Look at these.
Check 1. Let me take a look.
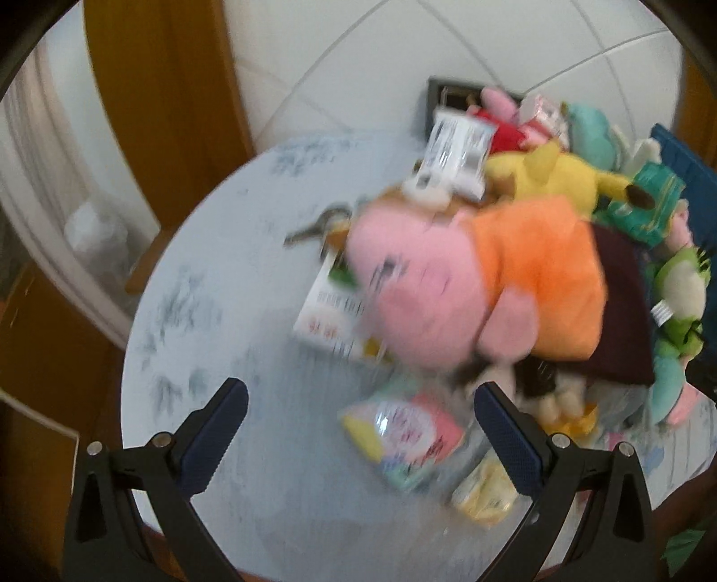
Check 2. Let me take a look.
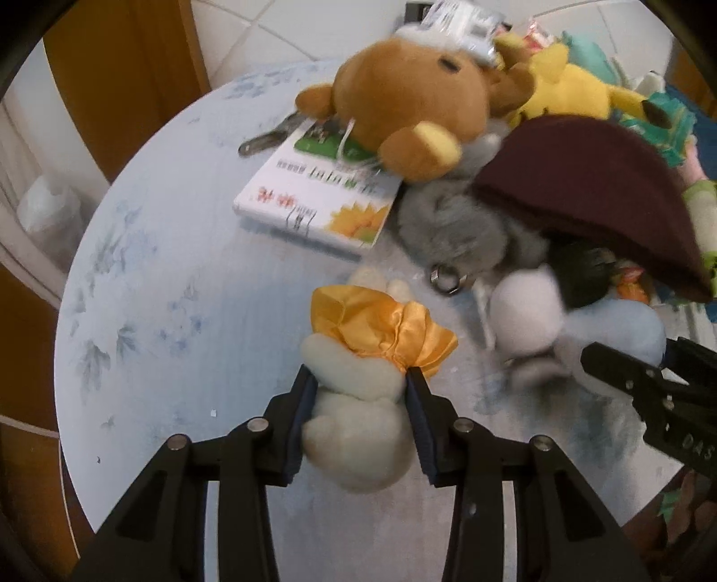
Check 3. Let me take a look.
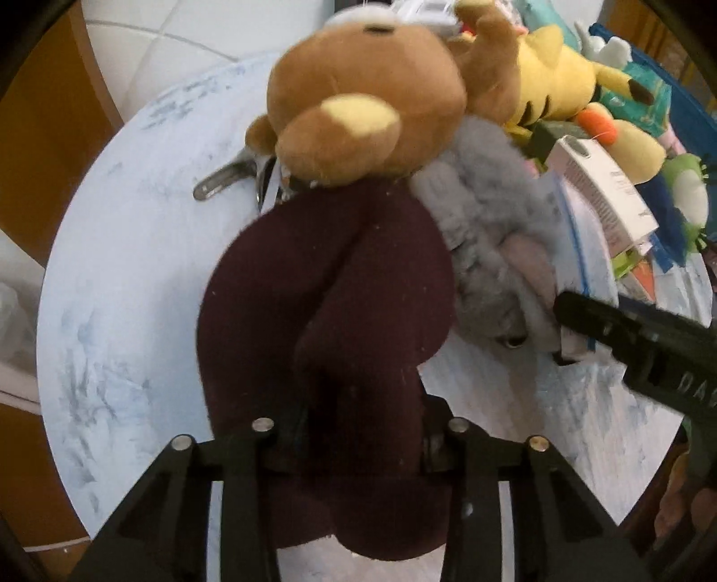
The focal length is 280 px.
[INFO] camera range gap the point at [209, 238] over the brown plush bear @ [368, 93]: 0.094m
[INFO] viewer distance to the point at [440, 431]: 0.075m
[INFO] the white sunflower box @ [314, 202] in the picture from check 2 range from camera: 0.172m
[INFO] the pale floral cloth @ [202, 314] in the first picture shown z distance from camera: 0.331m
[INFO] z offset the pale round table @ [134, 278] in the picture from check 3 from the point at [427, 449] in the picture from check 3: 0.098m
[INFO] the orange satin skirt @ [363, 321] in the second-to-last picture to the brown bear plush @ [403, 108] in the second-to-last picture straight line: 0.125m
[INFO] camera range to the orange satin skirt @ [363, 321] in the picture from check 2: 0.114m
